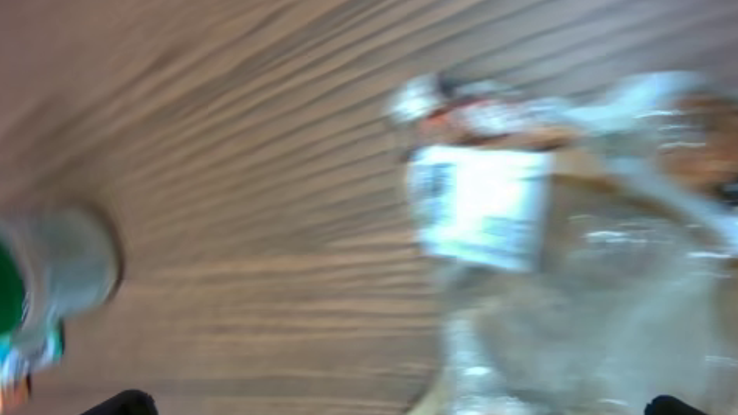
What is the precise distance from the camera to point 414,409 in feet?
0.838

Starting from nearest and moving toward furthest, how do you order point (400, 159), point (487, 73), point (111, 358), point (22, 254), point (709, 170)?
1. point (709, 170)
2. point (487, 73)
3. point (400, 159)
4. point (22, 254)
5. point (111, 358)

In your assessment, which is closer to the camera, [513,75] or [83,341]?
[513,75]

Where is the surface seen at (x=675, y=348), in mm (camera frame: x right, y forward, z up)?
(129, 200, -59)

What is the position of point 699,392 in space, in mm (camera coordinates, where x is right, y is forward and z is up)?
(140, 199, -78)

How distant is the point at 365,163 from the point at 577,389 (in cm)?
14.3

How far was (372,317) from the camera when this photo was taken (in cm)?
25.8

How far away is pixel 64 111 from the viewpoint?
1.070 ft

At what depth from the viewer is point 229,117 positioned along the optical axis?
276 millimetres

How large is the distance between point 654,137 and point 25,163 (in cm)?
37.3

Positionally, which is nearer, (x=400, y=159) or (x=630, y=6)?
(x=630, y=6)

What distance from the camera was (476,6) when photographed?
0.216 meters

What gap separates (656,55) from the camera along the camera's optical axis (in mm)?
191

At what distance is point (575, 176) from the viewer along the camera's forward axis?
0.197m

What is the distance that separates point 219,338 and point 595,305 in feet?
0.693

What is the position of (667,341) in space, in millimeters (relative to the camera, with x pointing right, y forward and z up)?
(126, 201, -56)

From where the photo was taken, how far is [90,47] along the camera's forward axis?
1.014 feet

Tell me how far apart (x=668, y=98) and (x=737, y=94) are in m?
0.023

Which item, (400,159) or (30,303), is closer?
(400,159)

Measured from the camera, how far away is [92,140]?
32.0cm

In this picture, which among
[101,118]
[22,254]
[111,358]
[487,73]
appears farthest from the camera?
[111,358]

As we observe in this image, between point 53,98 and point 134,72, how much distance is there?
70 millimetres

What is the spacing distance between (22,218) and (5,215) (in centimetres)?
9.7
